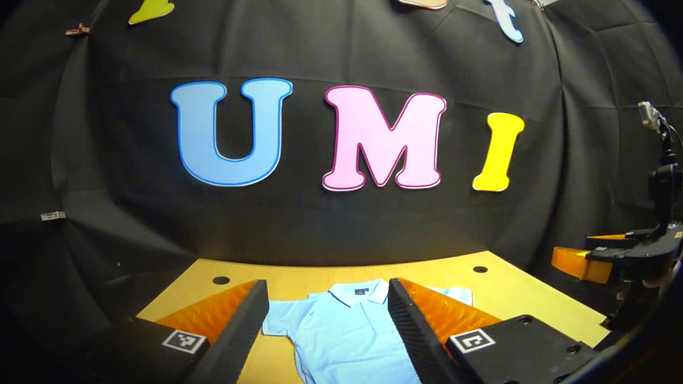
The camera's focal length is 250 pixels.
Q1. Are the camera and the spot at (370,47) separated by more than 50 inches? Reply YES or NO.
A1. NO

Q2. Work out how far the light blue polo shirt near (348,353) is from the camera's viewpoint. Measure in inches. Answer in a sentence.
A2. Seen from the camera, the light blue polo shirt near (348,353) lies at a depth of 15.7 inches.

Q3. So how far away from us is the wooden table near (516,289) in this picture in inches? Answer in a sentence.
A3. Seen from the camera, the wooden table near (516,289) lies at a depth of 22.0 inches.

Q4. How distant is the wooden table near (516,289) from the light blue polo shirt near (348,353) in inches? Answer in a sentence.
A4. As the crow flies, the light blue polo shirt near (348,353) to the wooden table near (516,289) is 21.0 inches.

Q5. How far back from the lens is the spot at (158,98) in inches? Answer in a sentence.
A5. The depth at the spot at (158,98) is 19.6 inches.

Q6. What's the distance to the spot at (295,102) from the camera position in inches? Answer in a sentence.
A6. The depth of the spot at (295,102) is 22.7 inches.

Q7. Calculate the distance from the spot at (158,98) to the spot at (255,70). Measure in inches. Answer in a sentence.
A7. The 3D distance between the spot at (158,98) and the spot at (255,70) comes to 11.5 inches.

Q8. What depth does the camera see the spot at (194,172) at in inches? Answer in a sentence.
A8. The picture puts the spot at (194,172) at a depth of 23.0 inches.

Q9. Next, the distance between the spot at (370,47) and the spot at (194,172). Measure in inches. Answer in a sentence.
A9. The actual distance between the spot at (370,47) and the spot at (194,172) is close to 24.1 inches.

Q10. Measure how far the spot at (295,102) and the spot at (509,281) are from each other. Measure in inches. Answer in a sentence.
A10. The distance from the spot at (295,102) to the spot at (509,281) is 34.4 inches.

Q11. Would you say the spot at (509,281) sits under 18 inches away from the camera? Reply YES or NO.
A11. NO

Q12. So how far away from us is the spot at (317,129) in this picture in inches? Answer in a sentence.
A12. The z-distance from the camera to the spot at (317,129) is 23.9 inches.

